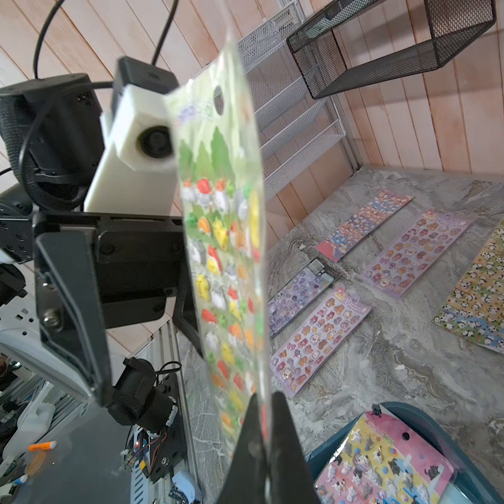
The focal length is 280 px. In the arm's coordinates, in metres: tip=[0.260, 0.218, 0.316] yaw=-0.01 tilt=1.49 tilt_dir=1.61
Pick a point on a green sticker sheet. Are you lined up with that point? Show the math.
Green sticker sheet: at (215, 142)
Spot straight below the gripper: below the picture
Error right in the picture ≈ 0.020 m
Error up in the picture ≈ 0.043 m
Picture right, in the arm's axes = (cos(yaw), sin(yaw)) = (cos(-0.01), sin(-0.01)) = (1.000, -0.010)
Picture up, in the arm's axes = (-sin(yaw), cos(yaw)) = (0.010, 1.000)
Move = error right · picture right + error up · picture up = 0.020 · (1.000, -0.010) + 0.043 · (0.010, 1.000) = (0.020, 0.043) m
New position = tip + move = (0.260, 0.218) + (0.020, 0.043) = (0.280, 0.261) m
Distance to move = √(0.020² + 0.043²) = 0.047 m
Lined up (within 0.02 m)? 0.047 ≥ 0.02, so no
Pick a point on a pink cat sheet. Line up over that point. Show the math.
Pink cat sheet: at (341, 312)
Spot straight below the gripper: below the picture
Error right in the picture ≈ -0.034 m
Error up in the picture ≈ 0.326 m
Picture right, in the arm's axes = (cos(yaw), sin(yaw)) = (cos(-0.01), sin(-0.01)) = (1.000, -0.010)
Picture up, in the arm's axes = (-sin(yaw), cos(yaw)) = (0.010, 1.000)
Move = error right · picture right + error up · picture up = -0.034 · (1.000, -0.010) + 0.326 · (0.010, 1.000) = (-0.031, 0.326) m
New position = tip + move = (0.260, 0.218) + (-0.031, 0.326) = (0.229, 0.544) m
Distance to move = √((-0.031)² + 0.326²) = 0.327 m
Already lined up (within 0.02 m)? 0.327 ≥ 0.02, so no
